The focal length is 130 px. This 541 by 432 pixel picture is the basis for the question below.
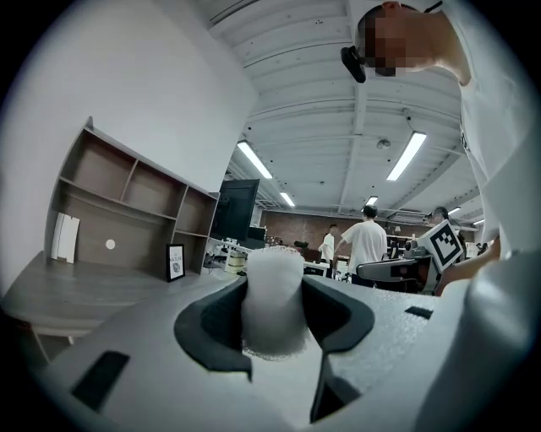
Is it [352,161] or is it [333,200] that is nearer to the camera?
[352,161]

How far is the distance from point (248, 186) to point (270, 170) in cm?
223.4

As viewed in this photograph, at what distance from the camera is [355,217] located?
15.432ft

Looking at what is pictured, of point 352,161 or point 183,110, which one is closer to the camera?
point 183,110

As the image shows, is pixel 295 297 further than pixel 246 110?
No

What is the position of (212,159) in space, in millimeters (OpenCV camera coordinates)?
(-489, -459, 940)

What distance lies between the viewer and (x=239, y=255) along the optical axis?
10.992 ft

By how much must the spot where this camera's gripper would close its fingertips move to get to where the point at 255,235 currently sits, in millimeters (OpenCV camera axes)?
(-419, 460, 2971)

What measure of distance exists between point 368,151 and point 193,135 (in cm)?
274.5

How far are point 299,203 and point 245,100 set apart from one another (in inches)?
168.77

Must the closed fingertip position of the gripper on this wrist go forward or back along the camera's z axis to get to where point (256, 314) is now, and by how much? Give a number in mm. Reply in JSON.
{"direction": "back", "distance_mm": 22}

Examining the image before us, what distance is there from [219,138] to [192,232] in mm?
809

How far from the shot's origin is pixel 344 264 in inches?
167.69

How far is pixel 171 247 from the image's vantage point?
57.7 centimetres

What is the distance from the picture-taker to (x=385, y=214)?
13.778 ft

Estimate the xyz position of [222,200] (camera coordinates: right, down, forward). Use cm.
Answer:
(-57.6, -16.9, 141.6)

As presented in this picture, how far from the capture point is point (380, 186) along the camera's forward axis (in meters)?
2.808

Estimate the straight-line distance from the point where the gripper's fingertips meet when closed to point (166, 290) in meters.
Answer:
0.671

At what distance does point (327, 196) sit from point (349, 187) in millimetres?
938

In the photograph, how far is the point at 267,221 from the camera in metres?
5.775

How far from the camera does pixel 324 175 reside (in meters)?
3.108

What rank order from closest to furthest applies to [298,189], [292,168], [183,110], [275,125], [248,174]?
[183,110], [275,125], [292,168], [248,174], [298,189]

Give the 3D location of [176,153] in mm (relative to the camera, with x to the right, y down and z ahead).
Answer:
(-621, -395, 664)

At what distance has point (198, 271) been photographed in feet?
2.608

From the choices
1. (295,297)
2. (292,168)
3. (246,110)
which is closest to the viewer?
(295,297)

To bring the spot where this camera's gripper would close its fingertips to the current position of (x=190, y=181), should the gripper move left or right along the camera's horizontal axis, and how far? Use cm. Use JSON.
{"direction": "left", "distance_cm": 58.4}

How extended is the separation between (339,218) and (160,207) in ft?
18.164
